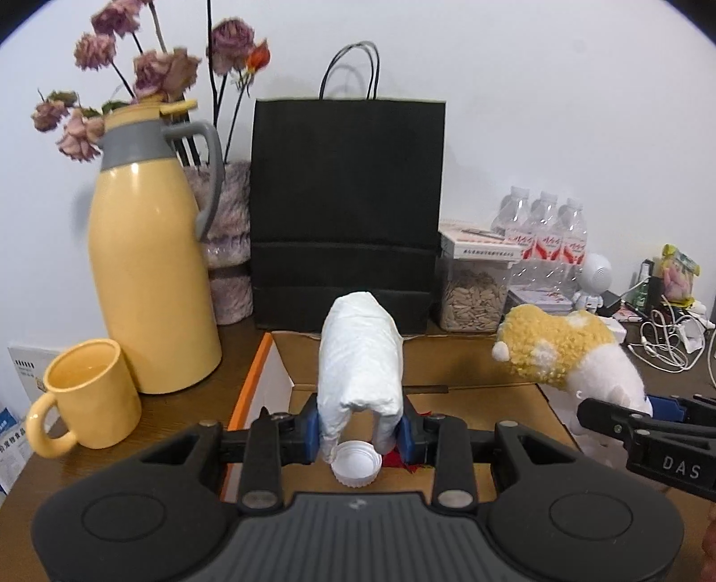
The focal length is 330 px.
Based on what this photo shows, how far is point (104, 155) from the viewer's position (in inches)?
9.13

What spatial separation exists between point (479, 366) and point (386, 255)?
7.46 inches

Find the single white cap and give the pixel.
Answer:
(355, 465)

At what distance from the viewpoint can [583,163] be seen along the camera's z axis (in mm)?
468

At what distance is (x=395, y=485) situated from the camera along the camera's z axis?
243mm

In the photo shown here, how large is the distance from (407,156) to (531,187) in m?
0.274

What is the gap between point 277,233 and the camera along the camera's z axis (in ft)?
1.393

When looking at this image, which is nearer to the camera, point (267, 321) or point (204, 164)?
point (204, 164)

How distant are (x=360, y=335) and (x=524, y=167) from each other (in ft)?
1.712

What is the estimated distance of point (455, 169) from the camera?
0.487 meters

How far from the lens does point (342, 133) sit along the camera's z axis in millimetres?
371

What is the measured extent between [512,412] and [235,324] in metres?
0.397

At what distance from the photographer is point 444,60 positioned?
39.9cm

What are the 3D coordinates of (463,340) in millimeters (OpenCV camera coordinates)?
(108, 17, 332)

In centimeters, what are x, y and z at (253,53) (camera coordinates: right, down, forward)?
(-10.0, -25.8, 22.8)

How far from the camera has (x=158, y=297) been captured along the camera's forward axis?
28.9 cm

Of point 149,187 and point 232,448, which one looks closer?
point 232,448

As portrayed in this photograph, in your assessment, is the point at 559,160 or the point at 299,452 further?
the point at 559,160
